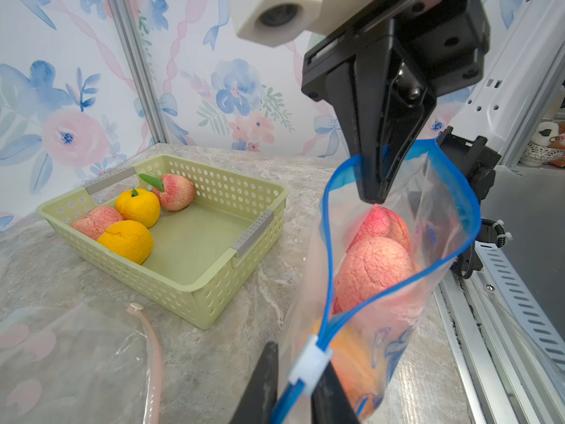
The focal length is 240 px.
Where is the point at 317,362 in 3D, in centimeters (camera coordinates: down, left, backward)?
(4.1, -1.0, -6.9)

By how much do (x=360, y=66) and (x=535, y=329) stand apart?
359 millimetres

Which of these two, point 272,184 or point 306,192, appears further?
point 306,192

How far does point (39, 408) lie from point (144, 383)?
9.0 centimetres

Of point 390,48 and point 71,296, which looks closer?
point 390,48

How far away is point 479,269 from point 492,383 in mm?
154

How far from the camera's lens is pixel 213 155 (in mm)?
682

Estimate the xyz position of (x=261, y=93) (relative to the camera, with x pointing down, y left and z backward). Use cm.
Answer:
(-30.4, 5.5, -66.1)

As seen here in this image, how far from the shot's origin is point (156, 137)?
787mm

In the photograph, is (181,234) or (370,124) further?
(181,234)

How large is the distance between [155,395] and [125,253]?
173 mm

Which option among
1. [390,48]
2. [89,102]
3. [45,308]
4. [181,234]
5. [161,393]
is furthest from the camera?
[89,102]

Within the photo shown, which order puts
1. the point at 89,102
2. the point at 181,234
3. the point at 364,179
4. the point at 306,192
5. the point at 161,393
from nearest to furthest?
the point at 364,179 → the point at 161,393 → the point at 181,234 → the point at 306,192 → the point at 89,102

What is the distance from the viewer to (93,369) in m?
0.253

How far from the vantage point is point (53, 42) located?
520 mm

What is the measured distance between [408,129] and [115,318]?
1.169 feet

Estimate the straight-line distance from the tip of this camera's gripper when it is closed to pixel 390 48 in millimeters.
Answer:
140

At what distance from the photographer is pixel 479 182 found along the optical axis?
0.305 meters

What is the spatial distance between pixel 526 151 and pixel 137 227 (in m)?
0.888

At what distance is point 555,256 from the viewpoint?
13.73 inches

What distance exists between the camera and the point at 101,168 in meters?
0.635

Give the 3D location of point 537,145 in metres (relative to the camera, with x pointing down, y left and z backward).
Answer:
(-0.158, -0.644, -0.564)

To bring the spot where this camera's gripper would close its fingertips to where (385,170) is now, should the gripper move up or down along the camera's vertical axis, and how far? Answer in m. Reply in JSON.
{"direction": "up", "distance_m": 0.076}

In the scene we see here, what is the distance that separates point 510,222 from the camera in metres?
0.414

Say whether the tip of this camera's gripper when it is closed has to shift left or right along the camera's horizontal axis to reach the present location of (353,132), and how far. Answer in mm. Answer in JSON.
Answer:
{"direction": "right", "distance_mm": 37}

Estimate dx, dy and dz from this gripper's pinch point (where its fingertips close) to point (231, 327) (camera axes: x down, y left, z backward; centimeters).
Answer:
(7.6, 6.4, -18.8)

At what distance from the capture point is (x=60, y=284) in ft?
1.133
